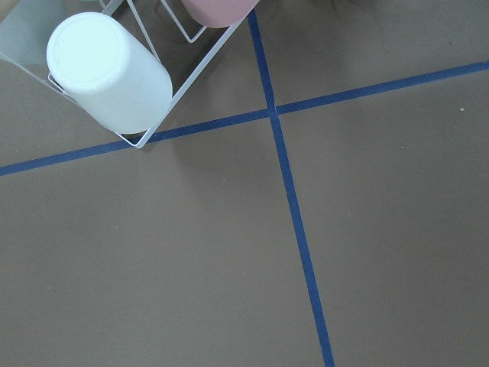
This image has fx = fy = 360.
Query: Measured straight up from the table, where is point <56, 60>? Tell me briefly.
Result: Its height is 0.161 m.
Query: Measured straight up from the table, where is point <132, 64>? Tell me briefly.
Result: Its height is 0.147 m.
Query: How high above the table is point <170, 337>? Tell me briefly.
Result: Its height is 0.000 m.
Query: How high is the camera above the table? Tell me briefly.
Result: The camera is at 0.383 m.
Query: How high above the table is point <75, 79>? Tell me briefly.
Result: Its height is 0.160 m.
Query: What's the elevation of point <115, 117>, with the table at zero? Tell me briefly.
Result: Its height is 0.116 m.
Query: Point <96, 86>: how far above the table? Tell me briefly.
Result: It's 0.156 m up.
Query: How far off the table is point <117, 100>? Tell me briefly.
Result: Its height is 0.137 m.
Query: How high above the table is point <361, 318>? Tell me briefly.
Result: It's 0.000 m up.
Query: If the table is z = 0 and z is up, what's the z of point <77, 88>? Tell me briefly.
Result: Its height is 0.158 m.
